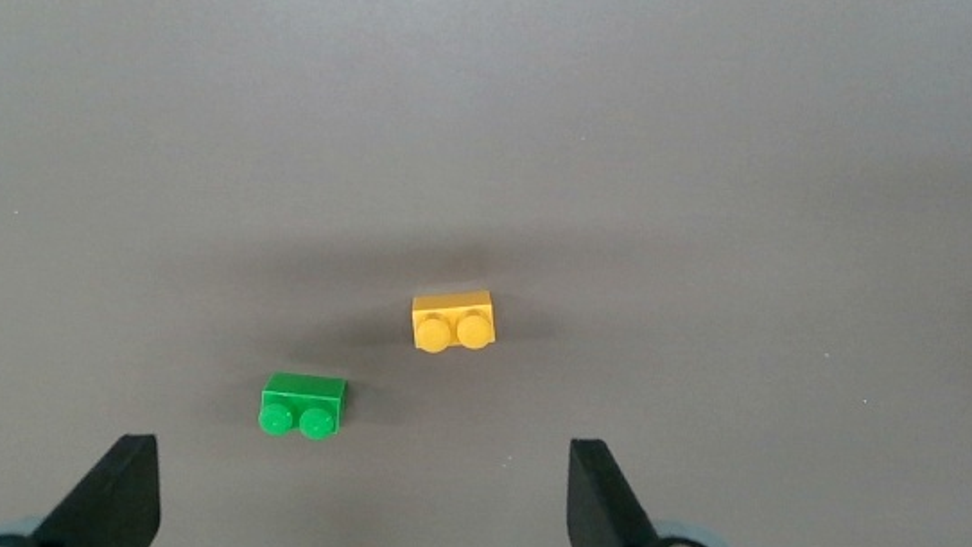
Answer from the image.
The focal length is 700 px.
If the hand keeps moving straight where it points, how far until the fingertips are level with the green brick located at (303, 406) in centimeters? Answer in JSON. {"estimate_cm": 35.6}
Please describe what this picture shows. A green toy brick and a yellow toy brick lie on a plain grey surface, with two dark gripper fingers visible at the bottom edge.
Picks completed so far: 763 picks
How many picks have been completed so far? A total of 763 picks have been completed so far.
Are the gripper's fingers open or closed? Open, spread apart
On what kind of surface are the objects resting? They are resting on a plain, smooth grey surface.
